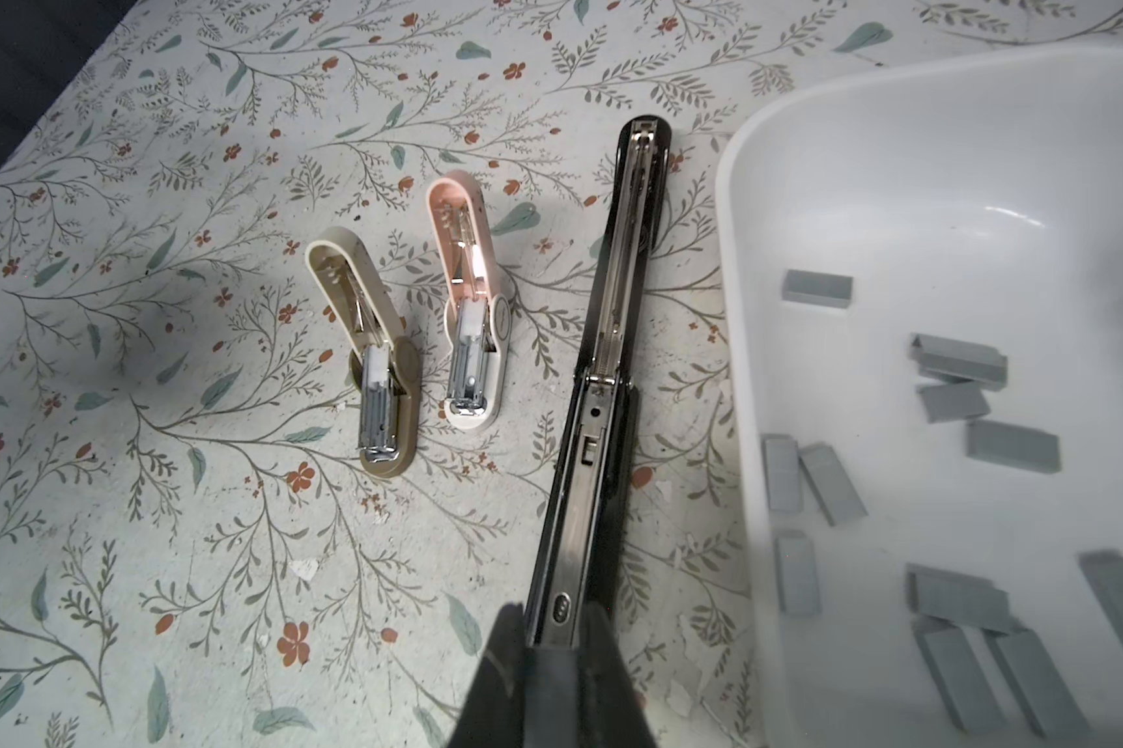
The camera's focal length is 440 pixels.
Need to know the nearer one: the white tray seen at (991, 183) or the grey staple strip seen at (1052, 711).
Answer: The grey staple strip
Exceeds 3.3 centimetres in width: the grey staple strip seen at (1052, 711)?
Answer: Nope
